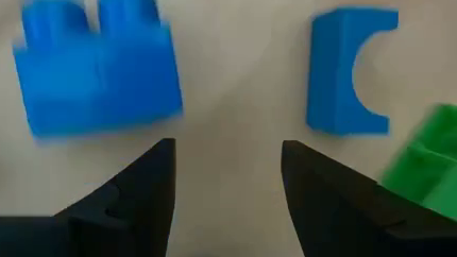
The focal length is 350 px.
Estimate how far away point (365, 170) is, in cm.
20.0
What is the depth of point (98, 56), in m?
0.132
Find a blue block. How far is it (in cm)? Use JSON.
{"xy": [338, 116], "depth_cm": 16.7}
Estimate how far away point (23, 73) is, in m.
0.133
